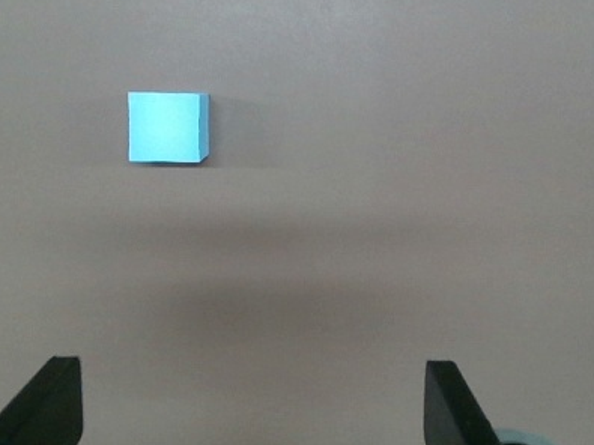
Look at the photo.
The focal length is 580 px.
Seen from my wrist camera, is the blue block above or below my line, and how far in mm? Answer in JSON. Positive means down.
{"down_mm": -56}
tcp to the blue block along the approach axis, how far
(in mm) Answer in JSON.
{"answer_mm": 360}
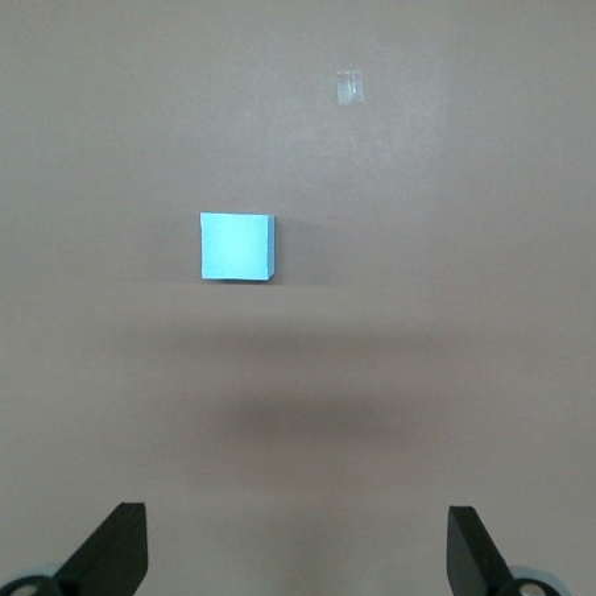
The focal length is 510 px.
Seen from my wrist camera, is the blue block above or below my line, and how far in mm? Answer in JSON. Count down as positive.
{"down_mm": -111}
tcp to the blue block along the approach axis, how far
(in mm) Answer in JSON.
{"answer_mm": 330}
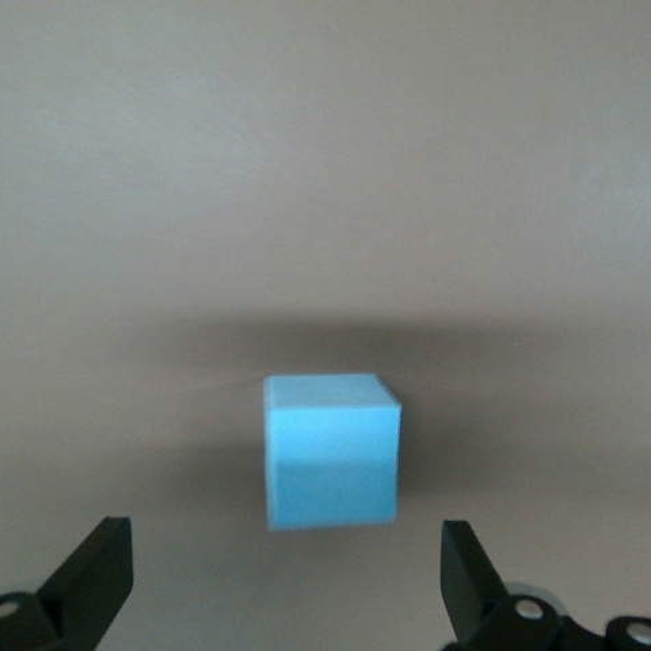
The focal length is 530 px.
Seen from my wrist camera, is the blue block above or below my line, and how far in mm? Answer in JSON. Use signs: + is down.
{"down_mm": -18}
tcp to the blue block along the approach axis, how far
(in mm) Answer in JSON.
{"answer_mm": 62}
